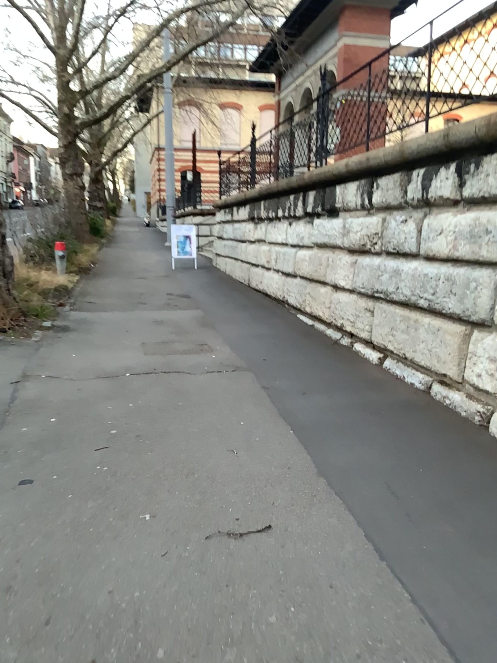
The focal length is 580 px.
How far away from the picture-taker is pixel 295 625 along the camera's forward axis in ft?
6.96

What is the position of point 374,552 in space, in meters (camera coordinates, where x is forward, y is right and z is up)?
(2.57, 0.56, -0.98)

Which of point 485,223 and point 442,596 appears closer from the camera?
point 442,596

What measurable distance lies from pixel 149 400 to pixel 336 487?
1.89m

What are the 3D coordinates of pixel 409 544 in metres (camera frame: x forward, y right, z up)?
(2.62, 0.73, -0.96)

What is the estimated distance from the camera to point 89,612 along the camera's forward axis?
7.23 feet

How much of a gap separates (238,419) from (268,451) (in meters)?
0.60

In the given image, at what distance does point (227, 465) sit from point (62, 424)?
1.32m

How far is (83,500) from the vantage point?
9.96 ft

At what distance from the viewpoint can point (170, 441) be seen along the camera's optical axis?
3798mm

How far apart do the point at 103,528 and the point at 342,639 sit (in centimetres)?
127

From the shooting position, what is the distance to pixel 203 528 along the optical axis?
9.12 feet

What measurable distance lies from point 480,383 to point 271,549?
2318 mm

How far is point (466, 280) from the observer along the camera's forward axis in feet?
14.3

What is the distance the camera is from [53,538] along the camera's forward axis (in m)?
2.70

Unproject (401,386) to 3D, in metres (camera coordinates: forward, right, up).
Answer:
(4.98, 1.32, -0.48)

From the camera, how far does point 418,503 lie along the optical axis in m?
2.98

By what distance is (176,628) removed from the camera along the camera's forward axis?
2114 mm

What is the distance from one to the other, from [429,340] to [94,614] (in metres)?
3.50
